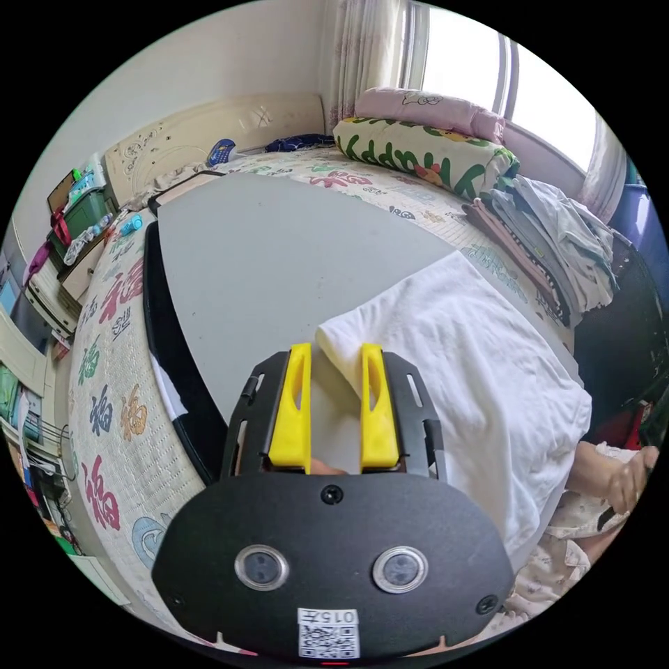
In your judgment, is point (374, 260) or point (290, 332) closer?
point (290, 332)

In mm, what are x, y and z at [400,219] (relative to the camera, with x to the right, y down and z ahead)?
(221, -424, 582)

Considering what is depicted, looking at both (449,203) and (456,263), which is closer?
(456,263)

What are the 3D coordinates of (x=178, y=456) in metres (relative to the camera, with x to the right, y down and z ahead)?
(-0.261, 0.190, 0.223)

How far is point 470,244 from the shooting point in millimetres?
576

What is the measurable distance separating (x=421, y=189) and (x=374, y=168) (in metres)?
0.53

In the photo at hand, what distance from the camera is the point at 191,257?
18.04 inches

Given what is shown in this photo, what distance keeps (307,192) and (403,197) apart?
17.58 inches

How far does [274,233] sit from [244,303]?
277mm

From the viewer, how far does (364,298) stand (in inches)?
14.92

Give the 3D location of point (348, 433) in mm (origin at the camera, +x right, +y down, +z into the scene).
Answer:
(17, 127, 254)

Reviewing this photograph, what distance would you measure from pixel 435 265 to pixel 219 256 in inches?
21.96

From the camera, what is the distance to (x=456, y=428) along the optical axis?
0.798 ft

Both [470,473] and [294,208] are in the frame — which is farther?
[294,208]

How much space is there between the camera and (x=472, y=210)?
66.3 centimetres

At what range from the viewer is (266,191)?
0.73 m

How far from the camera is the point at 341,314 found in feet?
1.17

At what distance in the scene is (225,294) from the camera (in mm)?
378

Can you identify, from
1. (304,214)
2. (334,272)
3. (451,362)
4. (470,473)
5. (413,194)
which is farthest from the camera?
(413,194)

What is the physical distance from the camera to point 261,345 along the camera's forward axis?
0.32m

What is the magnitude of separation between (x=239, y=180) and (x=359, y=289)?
4.224 feet

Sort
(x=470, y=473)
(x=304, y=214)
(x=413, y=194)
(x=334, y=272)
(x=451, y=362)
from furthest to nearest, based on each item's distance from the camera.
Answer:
(x=413, y=194)
(x=304, y=214)
(x=334, y=272)
(x=451, y=362)
(x=470, y=473)

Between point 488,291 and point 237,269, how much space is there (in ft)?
2.03
